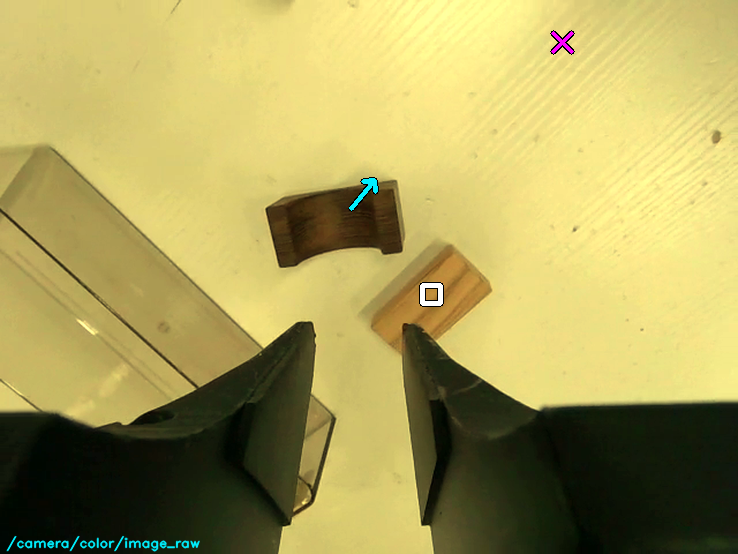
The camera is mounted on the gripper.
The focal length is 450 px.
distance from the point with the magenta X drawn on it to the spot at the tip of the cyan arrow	4 inches
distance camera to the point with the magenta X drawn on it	8 inches
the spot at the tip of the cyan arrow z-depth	9 inches
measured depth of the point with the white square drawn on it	9 inches
